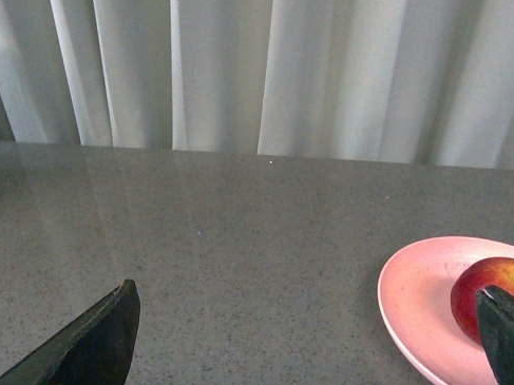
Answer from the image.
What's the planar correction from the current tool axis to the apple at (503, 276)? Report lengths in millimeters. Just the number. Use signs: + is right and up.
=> [195, -159]
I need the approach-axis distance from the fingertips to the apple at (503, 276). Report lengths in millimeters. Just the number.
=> 202
